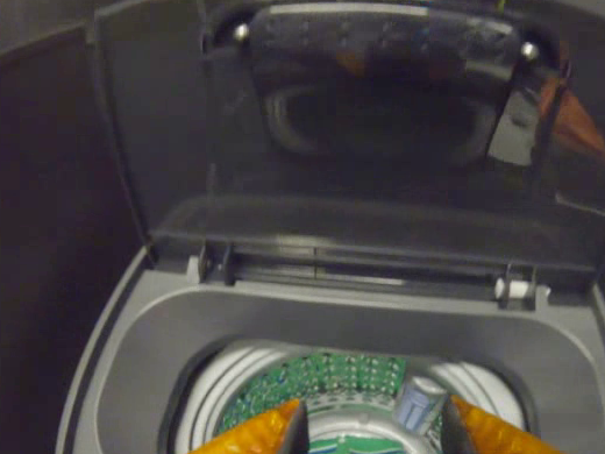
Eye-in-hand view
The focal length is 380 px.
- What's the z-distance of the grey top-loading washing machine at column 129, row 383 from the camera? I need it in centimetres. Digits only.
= 23
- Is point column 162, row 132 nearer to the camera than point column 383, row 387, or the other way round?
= point column 162, row 132
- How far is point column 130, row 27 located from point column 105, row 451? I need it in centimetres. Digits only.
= 31
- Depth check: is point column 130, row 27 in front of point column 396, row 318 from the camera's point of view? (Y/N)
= Y.
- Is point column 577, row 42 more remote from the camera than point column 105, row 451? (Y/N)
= N.
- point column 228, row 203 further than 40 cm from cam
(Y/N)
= N.
